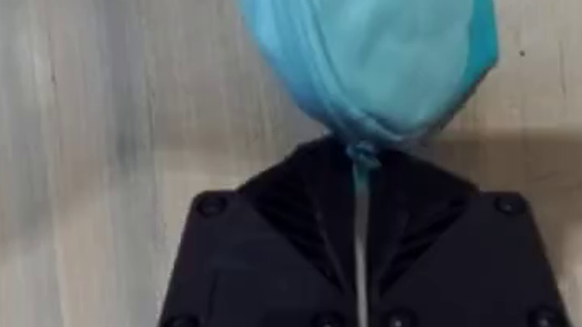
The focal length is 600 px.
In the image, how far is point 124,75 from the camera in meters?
0.261

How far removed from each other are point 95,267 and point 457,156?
0.165 m

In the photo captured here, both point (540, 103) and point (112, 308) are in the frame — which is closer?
point (540, 103)

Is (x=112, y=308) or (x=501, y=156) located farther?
(x=112, y=308)

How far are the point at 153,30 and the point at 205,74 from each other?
29mm

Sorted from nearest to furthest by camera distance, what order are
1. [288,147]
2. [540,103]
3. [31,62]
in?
[540,103], [288,147], [31,62]

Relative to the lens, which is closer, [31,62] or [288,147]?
[288,147]

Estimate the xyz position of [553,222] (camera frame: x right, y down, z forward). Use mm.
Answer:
(101, 23, 222)

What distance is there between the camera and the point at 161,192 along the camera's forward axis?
0.264m

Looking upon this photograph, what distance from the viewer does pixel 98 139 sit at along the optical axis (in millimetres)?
268

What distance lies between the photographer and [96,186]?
27.1 centimetres

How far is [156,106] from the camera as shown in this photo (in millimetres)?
259

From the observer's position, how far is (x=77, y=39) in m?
0.265

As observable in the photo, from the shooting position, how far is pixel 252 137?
25.0 centimetres

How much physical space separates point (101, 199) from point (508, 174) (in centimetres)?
17.3

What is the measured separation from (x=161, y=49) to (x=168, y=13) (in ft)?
0.050

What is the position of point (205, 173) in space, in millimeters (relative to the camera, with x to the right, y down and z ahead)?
(-35, 4, 257)

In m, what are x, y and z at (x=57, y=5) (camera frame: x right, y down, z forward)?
(-0.100, -0.069, 0.265)

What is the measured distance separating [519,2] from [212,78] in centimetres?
12.7

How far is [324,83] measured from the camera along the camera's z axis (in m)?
0.165

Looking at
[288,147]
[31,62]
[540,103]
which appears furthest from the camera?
[31,62]

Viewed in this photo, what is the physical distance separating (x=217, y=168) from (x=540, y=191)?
0.131m

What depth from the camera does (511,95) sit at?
22.0cm
